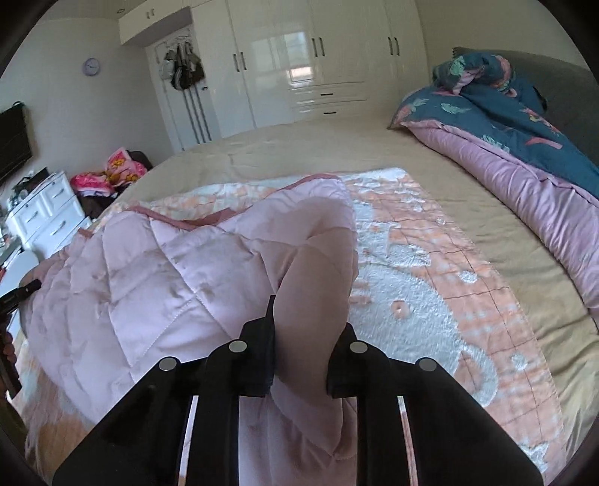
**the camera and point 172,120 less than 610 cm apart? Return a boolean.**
True

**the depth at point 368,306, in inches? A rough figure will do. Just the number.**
9

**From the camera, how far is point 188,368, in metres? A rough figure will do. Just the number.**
0.06

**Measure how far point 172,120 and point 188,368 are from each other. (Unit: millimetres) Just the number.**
3504

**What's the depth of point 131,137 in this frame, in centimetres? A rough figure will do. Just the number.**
189

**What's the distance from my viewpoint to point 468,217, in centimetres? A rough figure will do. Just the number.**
33

